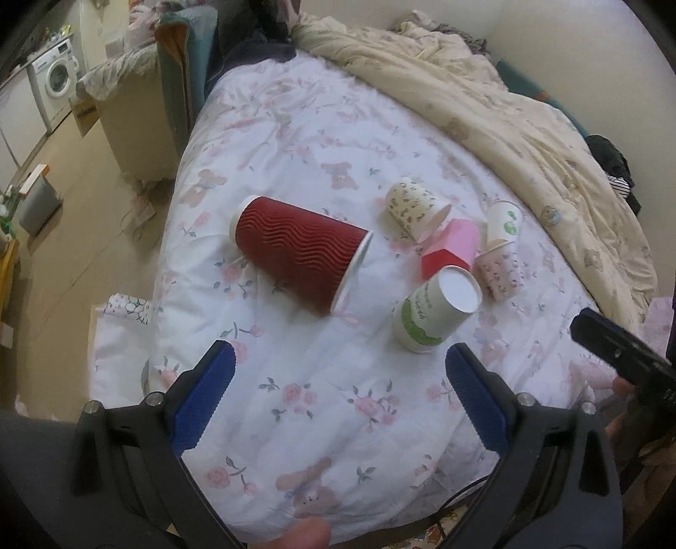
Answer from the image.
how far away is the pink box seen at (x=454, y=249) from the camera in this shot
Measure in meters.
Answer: Roughly 0.278 meters from the viewpoint.
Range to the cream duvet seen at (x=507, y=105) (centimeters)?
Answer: I'd estimate 66.3 centimeters.
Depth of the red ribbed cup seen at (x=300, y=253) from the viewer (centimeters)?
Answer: 22.0 centimeters from the camera.
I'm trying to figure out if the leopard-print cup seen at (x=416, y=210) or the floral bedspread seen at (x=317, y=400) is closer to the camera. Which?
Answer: The floral bedspread is nearer the lens.
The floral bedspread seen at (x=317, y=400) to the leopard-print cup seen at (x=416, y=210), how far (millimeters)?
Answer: Straight line: 242 millimeters.
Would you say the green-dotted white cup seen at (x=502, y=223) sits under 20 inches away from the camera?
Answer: Yes
